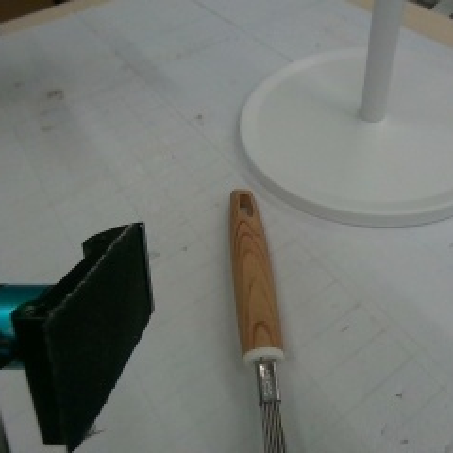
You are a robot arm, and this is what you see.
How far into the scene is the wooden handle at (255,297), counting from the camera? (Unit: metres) 0.21
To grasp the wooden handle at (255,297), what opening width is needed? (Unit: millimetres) 19
